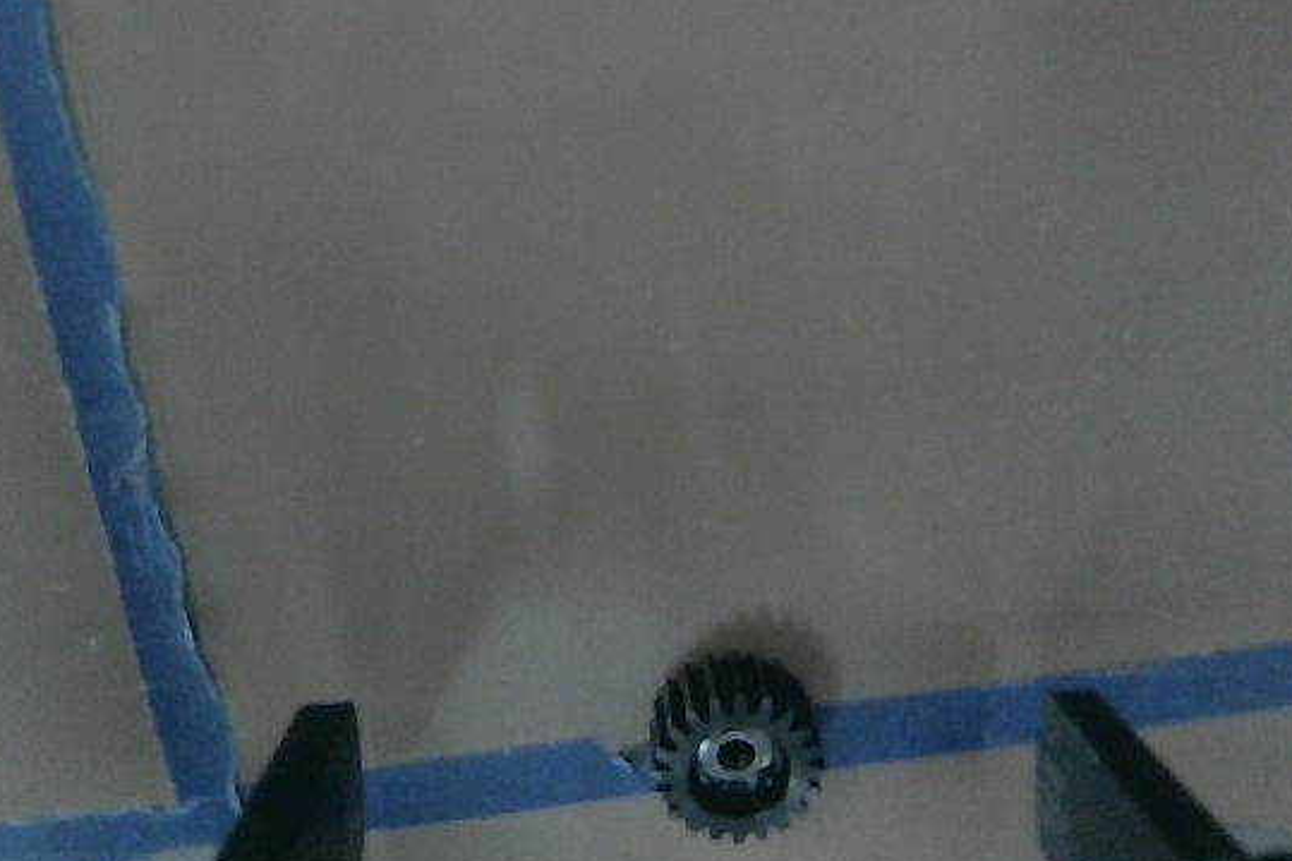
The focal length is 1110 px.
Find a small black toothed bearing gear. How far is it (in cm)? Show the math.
Pixel: (737, 761)
Endpoints: (718, 658), (752, 832)
Span in the image = √((752 - 718)² + (832 - 658)²) = 177 px
Physical span ≈ 2.2 cm
Distance = focal length · physical span / span in the image = 1110 · 2.2 / 177 = 13.8 cm
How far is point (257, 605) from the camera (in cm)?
14.8
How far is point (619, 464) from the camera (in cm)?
14.3
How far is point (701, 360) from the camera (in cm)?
14.0
